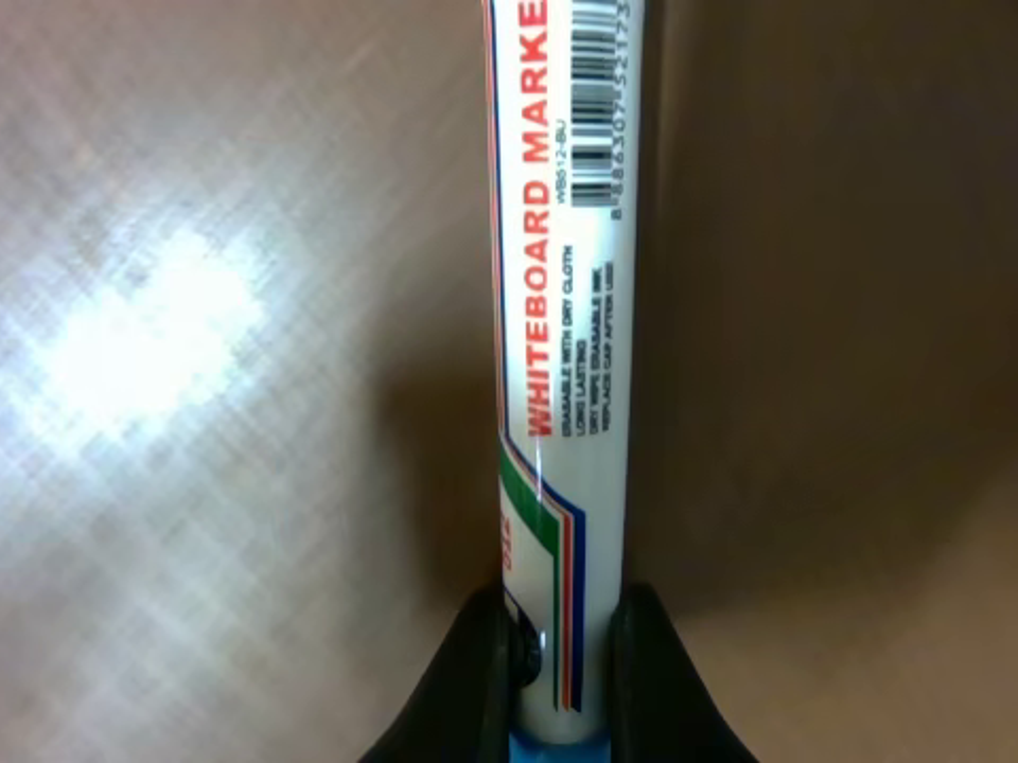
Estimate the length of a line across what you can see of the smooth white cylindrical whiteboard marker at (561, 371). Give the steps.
True span ≈ 1.4 cm
Endpoints: (497, 371), (630, 371)
Span in the image = 630 - 497 = 133 px
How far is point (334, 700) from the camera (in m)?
0.102
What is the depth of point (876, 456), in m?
0.097
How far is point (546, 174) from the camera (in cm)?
6.5
